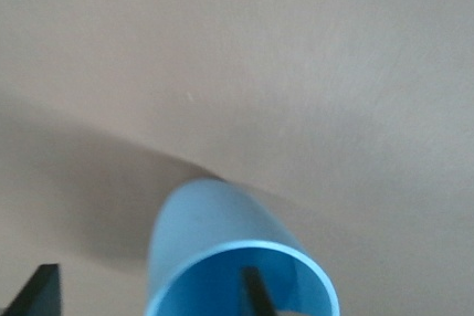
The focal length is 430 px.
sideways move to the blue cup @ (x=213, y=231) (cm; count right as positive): +2.6
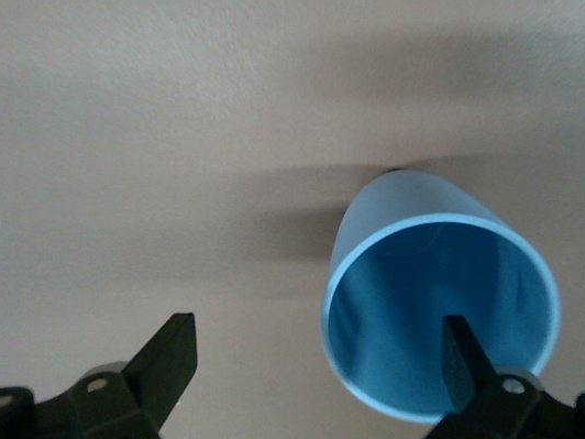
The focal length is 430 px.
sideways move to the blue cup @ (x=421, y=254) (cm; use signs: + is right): +5.2
